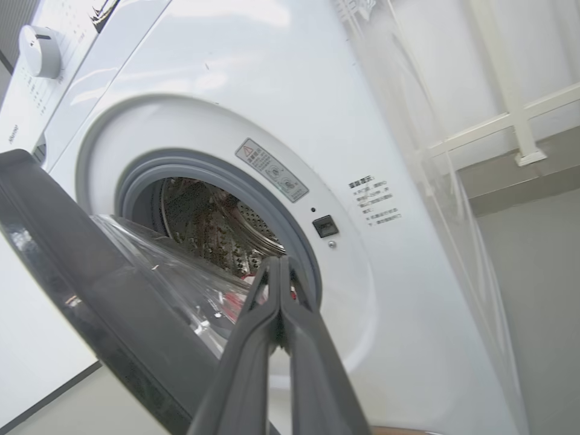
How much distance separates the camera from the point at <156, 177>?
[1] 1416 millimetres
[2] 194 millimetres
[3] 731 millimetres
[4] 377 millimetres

[4]

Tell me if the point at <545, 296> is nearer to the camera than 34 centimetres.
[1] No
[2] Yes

[1]

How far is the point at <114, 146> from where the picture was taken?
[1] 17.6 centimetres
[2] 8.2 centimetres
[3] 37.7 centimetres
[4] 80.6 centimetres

[3]

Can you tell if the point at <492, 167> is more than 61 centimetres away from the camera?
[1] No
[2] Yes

[2]

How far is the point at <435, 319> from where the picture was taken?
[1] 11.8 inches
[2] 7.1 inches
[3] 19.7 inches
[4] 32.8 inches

[1]

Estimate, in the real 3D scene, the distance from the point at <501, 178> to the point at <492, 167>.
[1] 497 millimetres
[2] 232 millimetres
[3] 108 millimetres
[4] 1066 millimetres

[3]

